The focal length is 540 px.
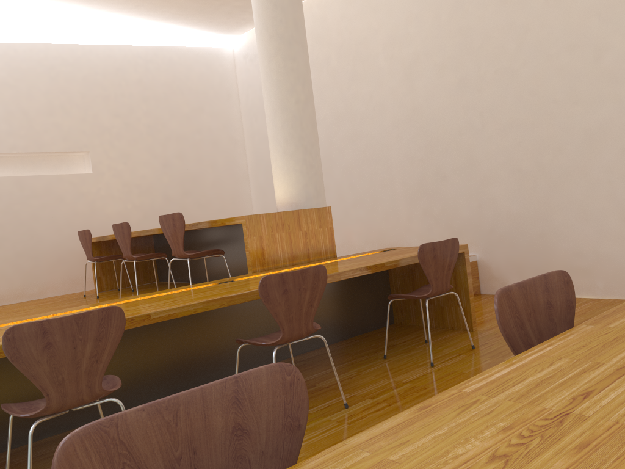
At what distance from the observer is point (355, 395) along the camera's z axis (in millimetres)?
2736

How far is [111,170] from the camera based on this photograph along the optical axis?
664cm

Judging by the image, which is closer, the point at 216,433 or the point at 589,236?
the point at 216,433

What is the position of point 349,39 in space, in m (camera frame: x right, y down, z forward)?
(0.42, -2.19, 6.10)

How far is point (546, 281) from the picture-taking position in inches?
56.9

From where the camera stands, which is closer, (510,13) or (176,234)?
(176,234)

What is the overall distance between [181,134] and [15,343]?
5876 millimetres

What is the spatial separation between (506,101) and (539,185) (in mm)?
802

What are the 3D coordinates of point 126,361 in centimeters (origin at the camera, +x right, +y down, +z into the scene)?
(-101, 69, 293)

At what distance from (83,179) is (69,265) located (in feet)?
3.40

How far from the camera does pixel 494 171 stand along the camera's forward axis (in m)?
4.92

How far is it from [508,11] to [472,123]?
3.24 ft

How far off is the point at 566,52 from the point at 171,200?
4899 mm

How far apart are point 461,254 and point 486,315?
740 mm

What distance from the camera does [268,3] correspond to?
4398 mm

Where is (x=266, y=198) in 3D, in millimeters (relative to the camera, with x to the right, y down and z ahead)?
(-652, -505, 7663)

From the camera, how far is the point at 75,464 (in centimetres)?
66

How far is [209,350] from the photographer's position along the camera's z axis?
3.25 metres

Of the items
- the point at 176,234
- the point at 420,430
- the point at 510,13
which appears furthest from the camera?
the point at 510,13

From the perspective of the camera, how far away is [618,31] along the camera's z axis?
402 centimetres

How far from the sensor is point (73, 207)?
634cm

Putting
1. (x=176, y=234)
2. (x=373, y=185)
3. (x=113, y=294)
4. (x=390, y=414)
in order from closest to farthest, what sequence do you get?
1. (x=390, y=414)
2. (x=176, y=234)
3. (x=113, y=294)
4. (x=373, y=185)

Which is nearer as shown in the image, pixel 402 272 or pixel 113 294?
pixel 402 272
